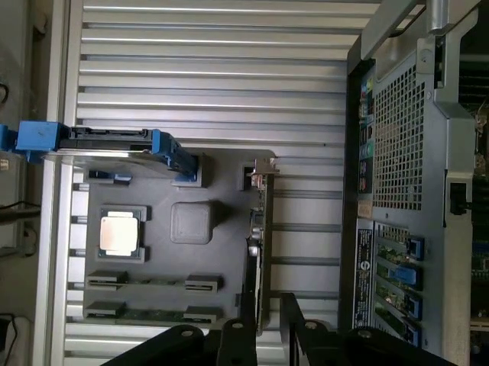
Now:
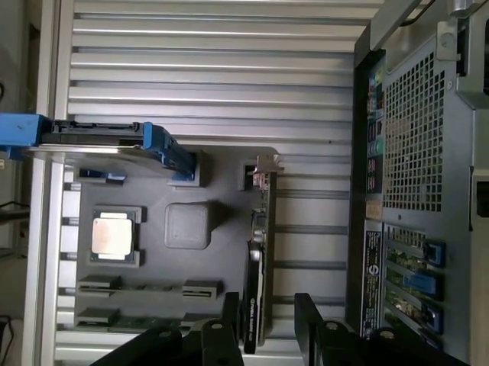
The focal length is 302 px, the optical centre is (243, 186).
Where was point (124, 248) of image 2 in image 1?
[130, 245]
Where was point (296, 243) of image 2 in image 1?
[293, 240]
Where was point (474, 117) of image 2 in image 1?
[448, 125]
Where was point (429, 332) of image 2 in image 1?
[410, 319]
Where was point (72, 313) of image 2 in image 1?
[80, 306]
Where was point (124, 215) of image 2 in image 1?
[130, 214]
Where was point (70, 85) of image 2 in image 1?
[79, 90]
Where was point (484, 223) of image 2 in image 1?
[457, 220]
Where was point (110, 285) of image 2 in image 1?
[117, 279]
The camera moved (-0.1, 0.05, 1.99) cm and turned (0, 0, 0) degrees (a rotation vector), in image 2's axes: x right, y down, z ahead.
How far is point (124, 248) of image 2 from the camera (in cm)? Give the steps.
Same point in image 1: (130, 245)
Lens distortion: small
With the camera's turn undone = (130, 245) rotated by (0, 0, 0) degrees = (130, 245)
Shift in x = 130 - 124 = 6 px, too small to triangulate
Estimated depth ≈ 31.6 cm
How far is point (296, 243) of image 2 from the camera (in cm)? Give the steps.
Same point in image 1: (293, 240)
Lens distortion: small
With the camera's turn undone = (293, 240) rotated by (0, 0, 0) degrees = (293, 240)
Shift in x = 293 - 296 = -3 px, too small to triangulate
Estimated depth ≈ 33.6 cm
